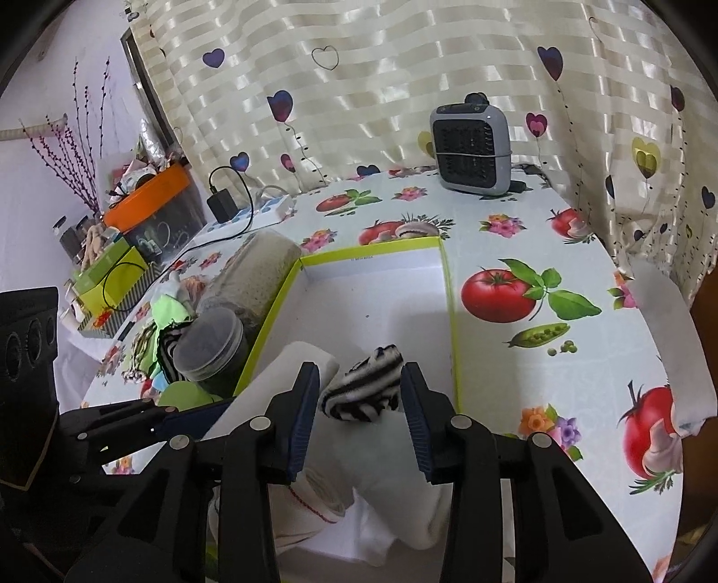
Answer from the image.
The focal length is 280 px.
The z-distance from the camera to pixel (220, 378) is 18.3 centimeters.
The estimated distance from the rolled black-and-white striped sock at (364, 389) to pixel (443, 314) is 11.4 centimeters.
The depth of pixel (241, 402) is 13.1 centimeters.
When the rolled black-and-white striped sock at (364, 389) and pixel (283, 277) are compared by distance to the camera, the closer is the rolled black-and-white striped sock at (364, 389).
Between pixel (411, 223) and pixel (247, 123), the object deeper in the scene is pixel (247, 123).
